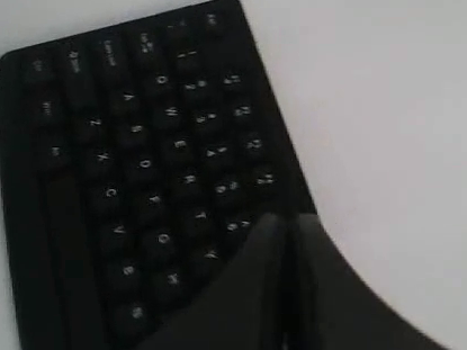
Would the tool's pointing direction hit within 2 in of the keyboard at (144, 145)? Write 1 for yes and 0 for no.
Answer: 0
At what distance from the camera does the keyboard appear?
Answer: 10.9 in
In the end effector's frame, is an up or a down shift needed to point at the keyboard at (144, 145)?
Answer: down
